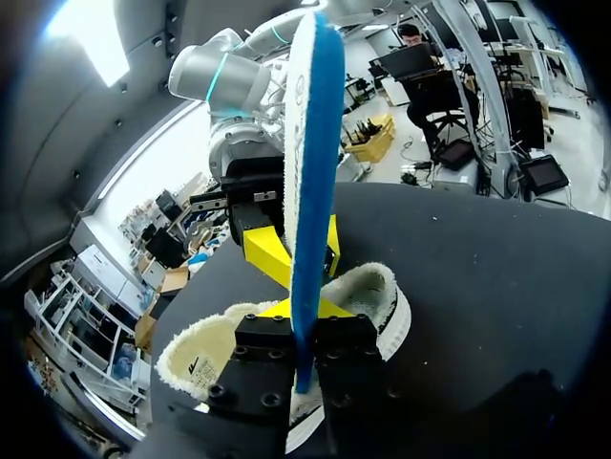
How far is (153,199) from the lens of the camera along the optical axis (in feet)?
11.458

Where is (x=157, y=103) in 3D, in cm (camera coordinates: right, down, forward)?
(-312.9, -250.6, 274.7)

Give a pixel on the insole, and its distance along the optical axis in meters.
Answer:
(311, 190), 0.053 meters

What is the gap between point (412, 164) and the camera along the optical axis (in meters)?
1.597

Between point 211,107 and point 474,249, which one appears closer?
point 474,249

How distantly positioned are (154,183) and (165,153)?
2.306 ft

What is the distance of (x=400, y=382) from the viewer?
11.0cm

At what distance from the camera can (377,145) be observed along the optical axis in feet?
6.638

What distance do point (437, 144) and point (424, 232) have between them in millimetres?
1821

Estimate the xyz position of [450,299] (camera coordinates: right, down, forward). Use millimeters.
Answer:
(126, 67, 137)

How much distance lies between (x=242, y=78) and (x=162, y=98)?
4.580 m

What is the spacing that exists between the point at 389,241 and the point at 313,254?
196 mm

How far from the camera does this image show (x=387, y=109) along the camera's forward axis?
3.409m

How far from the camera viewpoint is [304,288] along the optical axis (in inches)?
2.61

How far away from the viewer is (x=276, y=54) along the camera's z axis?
149.96 inches

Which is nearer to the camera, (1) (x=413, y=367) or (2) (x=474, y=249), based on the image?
(1) (x=413, y=367)

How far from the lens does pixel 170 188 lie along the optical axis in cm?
368.2
